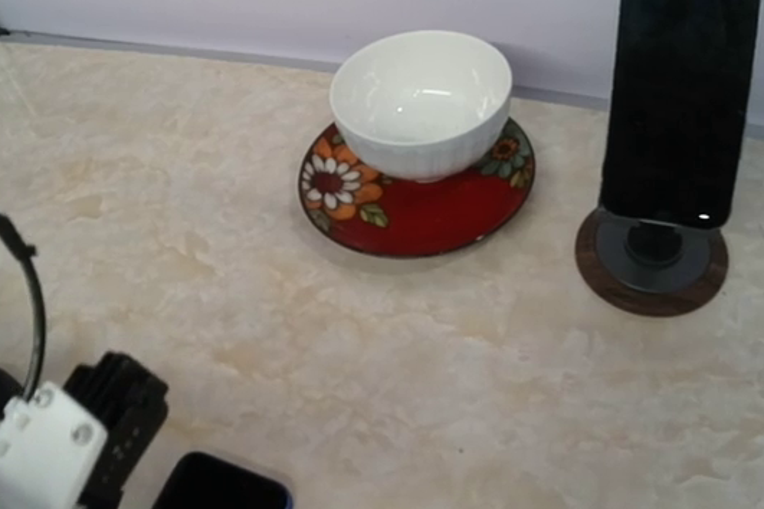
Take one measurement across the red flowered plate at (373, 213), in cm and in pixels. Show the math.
True span: about 15.3 cm
Edges: (300, 193), (531, 186)
Span in pixels = sqrt((531 - 300)^2 + (193 - 186)^2) = 231 px
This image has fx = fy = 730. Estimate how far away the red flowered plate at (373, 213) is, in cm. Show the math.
Distance = focal length * true span / span in pixels = 730 * 15.3 / 231 = 48.4 cm
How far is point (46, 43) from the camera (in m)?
0.78
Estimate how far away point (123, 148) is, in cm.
59.4
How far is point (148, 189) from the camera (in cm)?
55.6
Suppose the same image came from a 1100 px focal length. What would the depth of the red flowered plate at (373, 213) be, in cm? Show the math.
Distance = focal length * true span / span in pixels = 1100 * 15.3 / 231 = 72.9 cm
